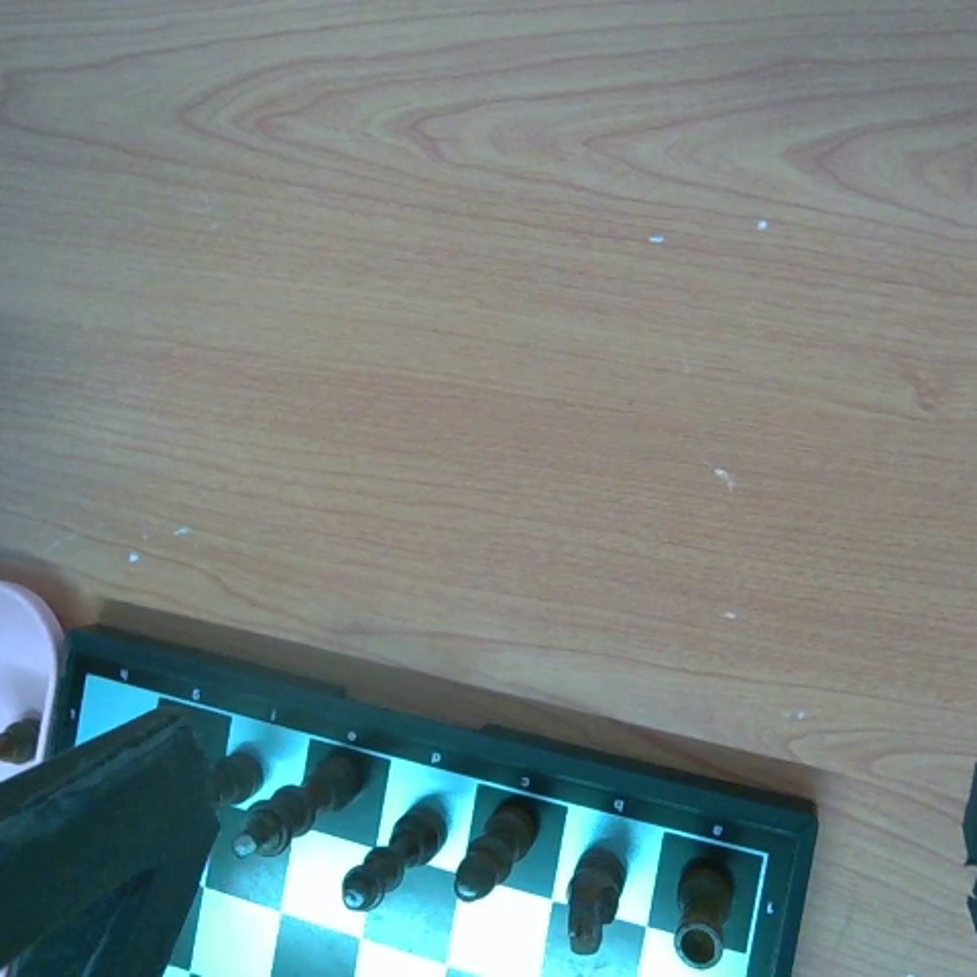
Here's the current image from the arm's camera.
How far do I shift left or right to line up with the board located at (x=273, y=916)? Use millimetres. left 113 millimetres
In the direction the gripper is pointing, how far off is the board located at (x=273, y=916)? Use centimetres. around 11.2 centimetres
